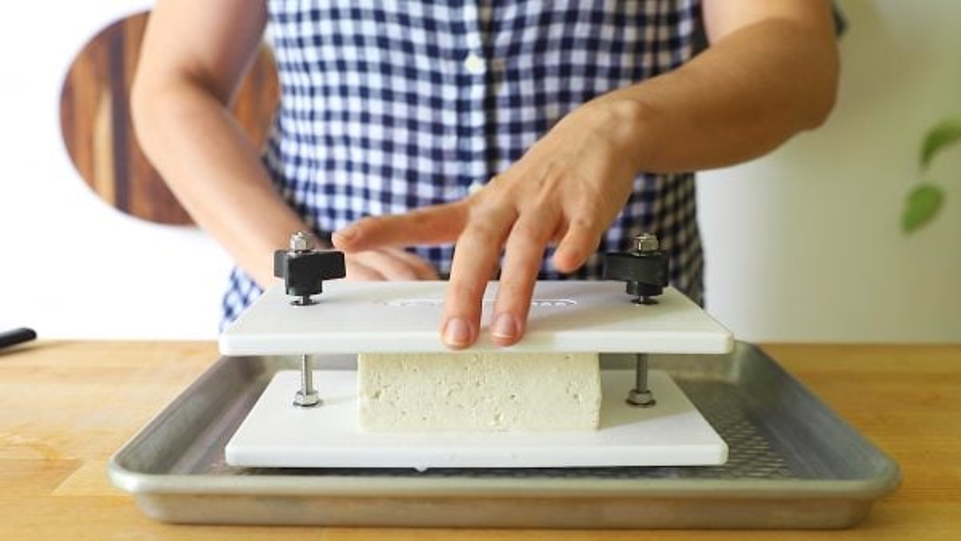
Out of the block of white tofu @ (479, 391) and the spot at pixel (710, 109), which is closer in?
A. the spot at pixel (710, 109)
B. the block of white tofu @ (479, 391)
B
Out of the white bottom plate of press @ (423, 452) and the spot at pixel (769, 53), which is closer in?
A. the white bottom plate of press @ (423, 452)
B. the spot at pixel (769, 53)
A
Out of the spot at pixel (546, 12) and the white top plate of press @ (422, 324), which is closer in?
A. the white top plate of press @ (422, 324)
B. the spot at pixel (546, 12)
A
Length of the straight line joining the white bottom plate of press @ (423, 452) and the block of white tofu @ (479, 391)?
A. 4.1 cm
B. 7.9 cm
A
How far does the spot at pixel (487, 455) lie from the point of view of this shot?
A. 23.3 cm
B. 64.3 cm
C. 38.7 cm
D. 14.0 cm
B
